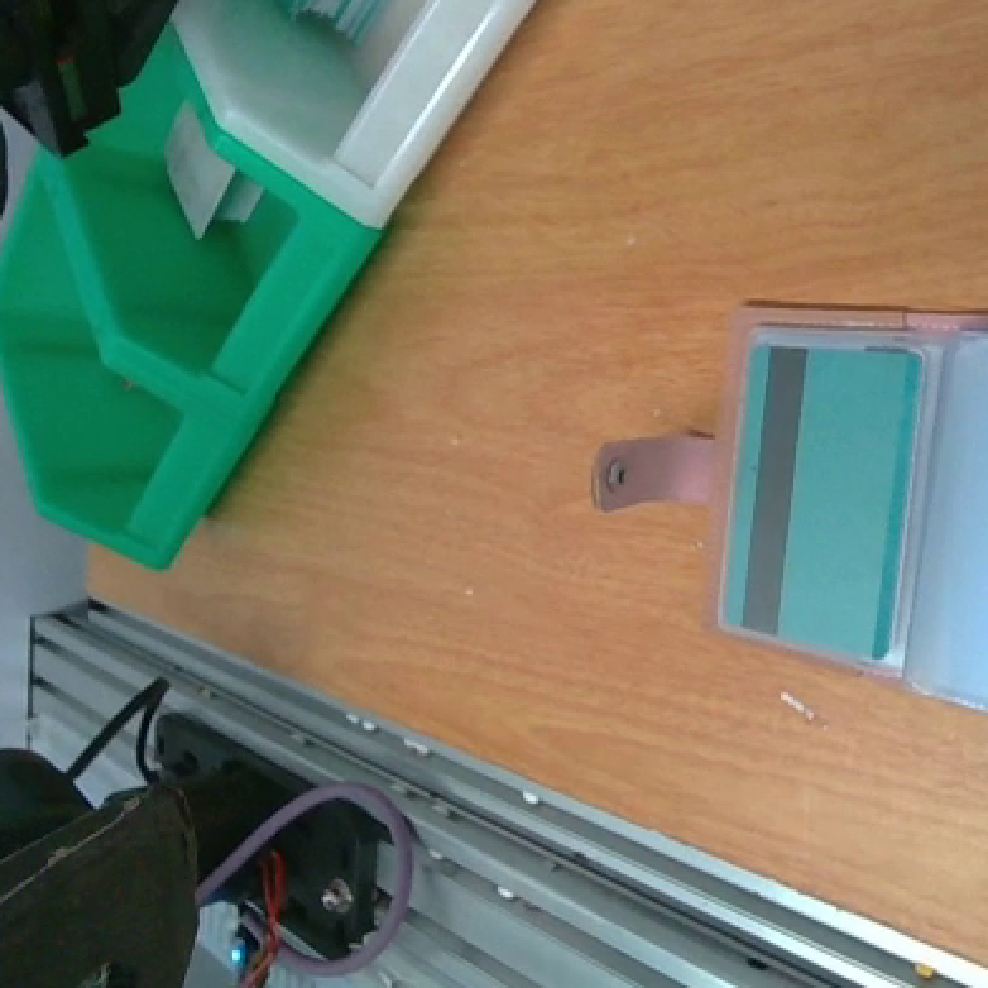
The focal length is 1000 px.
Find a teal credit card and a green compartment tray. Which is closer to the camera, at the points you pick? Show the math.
Teal credit card: at (832, 413), depth ≈ 28.4 cm
Green compartment tray: at (147, 339), depth ≈ 42.9 cm
Depths: 28.4 < 42.9
Closer: teal credit card
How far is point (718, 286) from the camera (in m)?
0.317
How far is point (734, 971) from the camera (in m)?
0.319
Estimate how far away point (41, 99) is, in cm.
34.3
